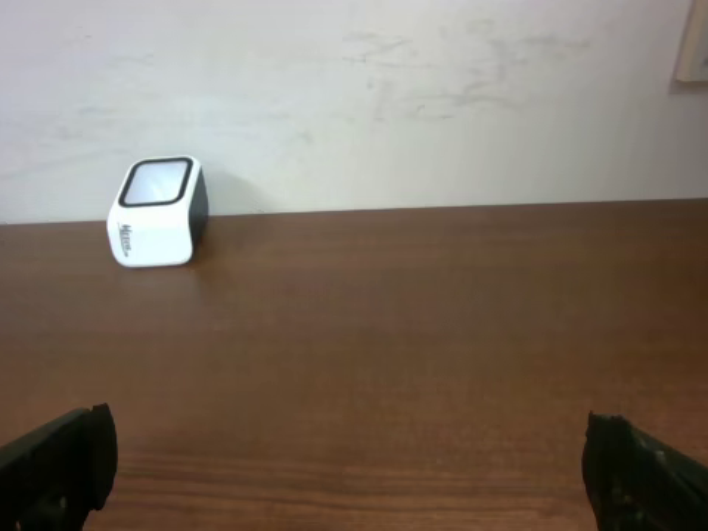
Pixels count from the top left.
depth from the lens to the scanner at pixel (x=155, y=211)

about 50.4 centimeters

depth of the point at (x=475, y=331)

about 39.7 centimeters

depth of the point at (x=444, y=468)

about 28.5 centimeters

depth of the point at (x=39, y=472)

about 7.4 centimeters

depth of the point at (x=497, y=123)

about 56.8 centimeters

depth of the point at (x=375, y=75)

about 54.7 centimeters

